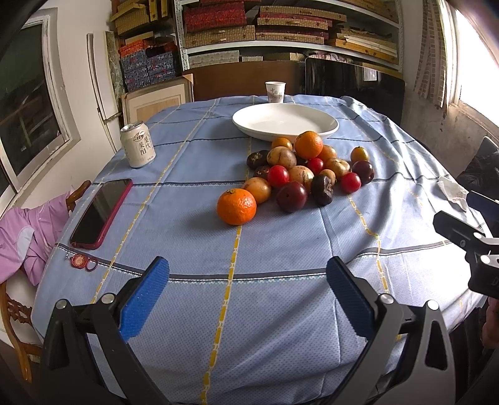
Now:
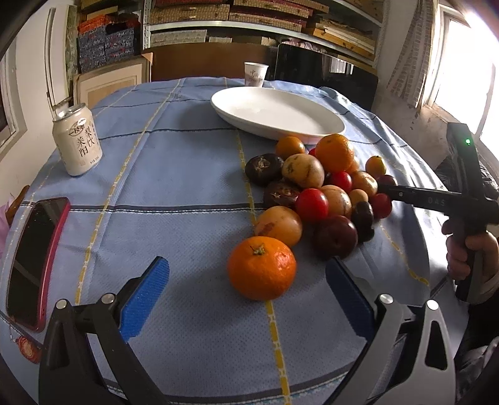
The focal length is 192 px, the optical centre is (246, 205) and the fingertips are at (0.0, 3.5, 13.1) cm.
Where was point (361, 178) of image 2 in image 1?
[331, 162]
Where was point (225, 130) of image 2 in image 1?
[242, 138]
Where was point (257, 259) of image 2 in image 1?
[229, 196]
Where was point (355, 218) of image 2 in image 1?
[312, 186]
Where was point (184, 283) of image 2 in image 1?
[195, 217]
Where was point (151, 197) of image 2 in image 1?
[185, 178]
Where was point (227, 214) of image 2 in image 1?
[229, 186]
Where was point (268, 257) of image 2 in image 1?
[235, 195]
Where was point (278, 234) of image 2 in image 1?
[250, 190]
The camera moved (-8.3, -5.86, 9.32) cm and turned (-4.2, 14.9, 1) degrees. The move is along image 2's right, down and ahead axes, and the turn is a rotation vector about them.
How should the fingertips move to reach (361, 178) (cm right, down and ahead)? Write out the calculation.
In image 1: (331, 162)
Lens distortion: too large to triangulate
Depth ~ 20.5 cm
Right of the camera ~ 14.2 cm
Down from the camera ~ -3.3 cm
From the fingertips = (right, down, depth) - fingertips = (14.2, -3.3, 20.5) - (0.0, 3.5, 13.1) = (14.2, -6.8, 7.4) cm
Between the fingers? no
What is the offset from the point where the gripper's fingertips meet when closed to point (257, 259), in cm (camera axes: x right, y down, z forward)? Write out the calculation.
In image 1: (229, 196)
Lens distortion: small
Without the rotation = (229, 196) rotated by (4.2, -14.9, -1) degrees = (176, 182)
Shift in x = 176 - 257 = -81 px
Pixels from centre = 176 - 246 = -70 px
Depth = (focal length * move right - pixels from centre * move ahead) / shift = (192 * (-8.3) - (-70) * 9.32) / (-81) = (-1593.6 - (-652.4)) / (-81) = -941.2 / (-81) = 11.6 cm
Right of the camera = (x - centre x) * depth / focal length = (257 - 246) * 11.6 / 192 = 0.7 cm
Down from the camera = (y - centre y) * depth / focal length = (259 - 205) * 11.6 / 192 = 3.3 cm
From the fingertips = (right, down, depth) - fingertips = (0.7, 3.3, 11.6) - (0.0, 3.5, 13.1) = (0.7, -0.2, -1.5) cm
Between the fingers? yes
